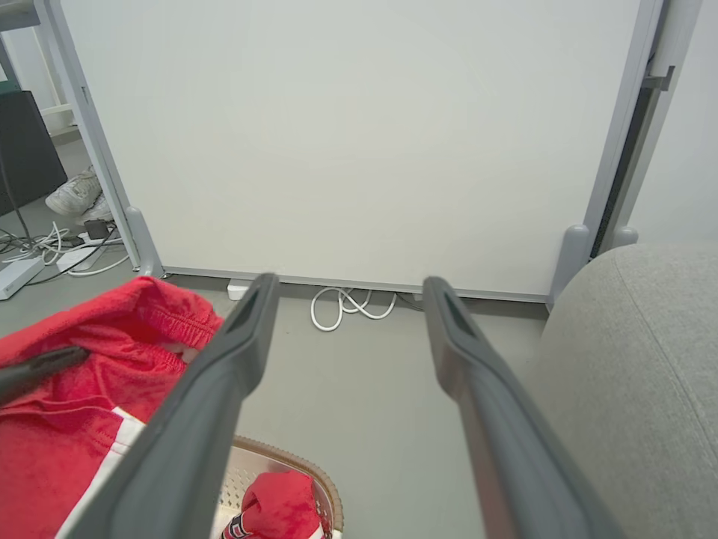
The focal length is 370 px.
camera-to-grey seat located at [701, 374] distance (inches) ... 10
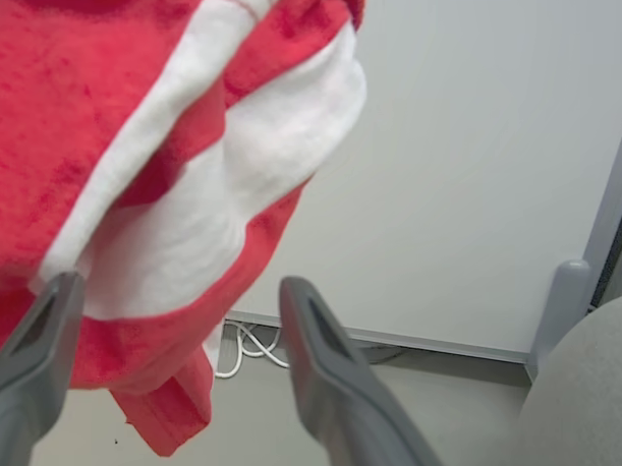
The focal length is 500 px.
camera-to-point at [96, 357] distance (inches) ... 4
